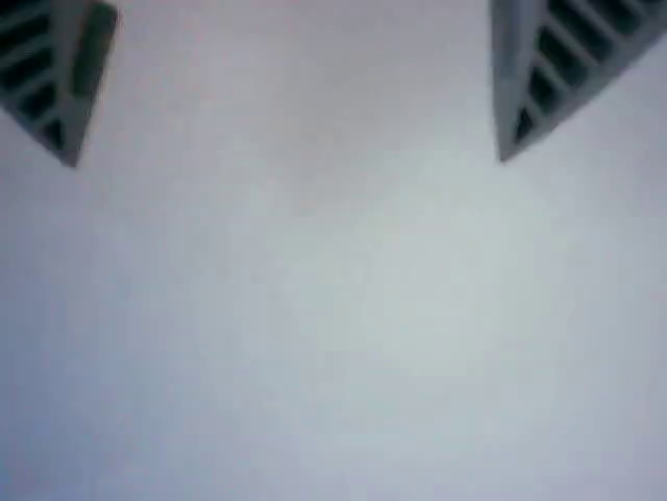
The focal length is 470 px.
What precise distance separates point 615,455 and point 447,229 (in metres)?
0.091

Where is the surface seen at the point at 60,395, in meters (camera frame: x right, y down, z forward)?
(-0.085, 0.049, 0.156)

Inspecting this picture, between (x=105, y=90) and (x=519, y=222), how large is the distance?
6.60 inches

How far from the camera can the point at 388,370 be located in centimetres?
16.0

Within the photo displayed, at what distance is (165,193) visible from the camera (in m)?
0.177

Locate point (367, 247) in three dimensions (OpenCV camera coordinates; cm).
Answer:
(1.6, 0.1, 17.2)

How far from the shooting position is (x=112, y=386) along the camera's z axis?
15.7 centimetres

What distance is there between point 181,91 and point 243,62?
1.08 inches

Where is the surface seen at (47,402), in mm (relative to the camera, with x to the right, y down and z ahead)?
(-90, 51, 155)

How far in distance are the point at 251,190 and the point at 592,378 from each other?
136mm

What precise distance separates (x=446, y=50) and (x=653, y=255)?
0.112m

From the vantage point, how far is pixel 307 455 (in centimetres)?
15.2

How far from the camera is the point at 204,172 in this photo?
0.179 meters

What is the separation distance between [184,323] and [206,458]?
1.73 inches

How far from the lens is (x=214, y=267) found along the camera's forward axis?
0.554 feet

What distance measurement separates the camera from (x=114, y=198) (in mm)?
175

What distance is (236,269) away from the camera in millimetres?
169

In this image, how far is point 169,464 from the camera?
5.92 inches
